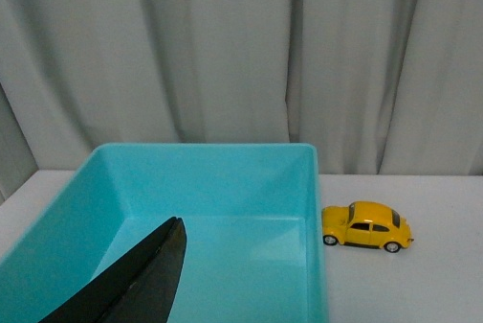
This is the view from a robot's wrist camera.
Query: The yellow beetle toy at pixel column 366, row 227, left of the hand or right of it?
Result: Right
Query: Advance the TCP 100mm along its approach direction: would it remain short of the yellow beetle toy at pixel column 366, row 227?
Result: Yes
